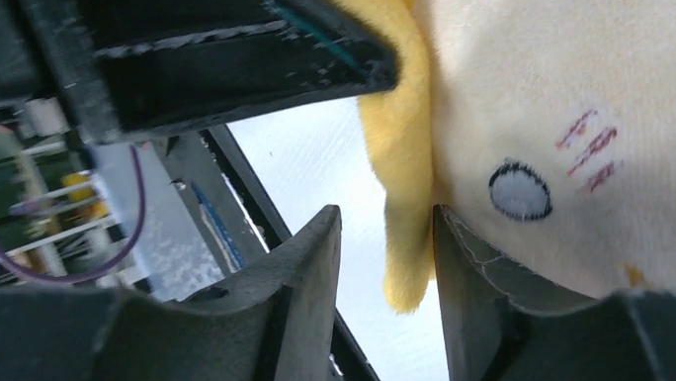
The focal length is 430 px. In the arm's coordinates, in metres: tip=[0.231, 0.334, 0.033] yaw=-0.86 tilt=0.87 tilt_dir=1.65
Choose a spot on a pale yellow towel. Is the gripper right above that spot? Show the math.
Pale yellow towel: pixel (606, 93)
Where the gripper would land: (385, 211)
Error right in the image ≈ 0.060 m
Error up in the image ≈ 0.051 m
Image right, in the arm's axes = (cos(yaw), sin(yaw)) = (cos(-0.86), sin(-0.86)) = (0.652, -0.758)
Image up, in the arm's axes = (-sin(yaw), cos(yaw)) = (0.758, 0.652)
Move = error right × image right + error up × image up = 0.060 × (0.652, -0.758) + 0.051 × (0.758, 0.652) = (0.078, -0.012) m
Target = tip + move = (0.231, 0.334) + (0.078, -0.012) = (0.309, 0.322) m
Distance to move = √(0.078² + (-0.012)²) = 0.079 m
Lined up (within 0.02 m)? 0.079 ≥ 0.02, so no
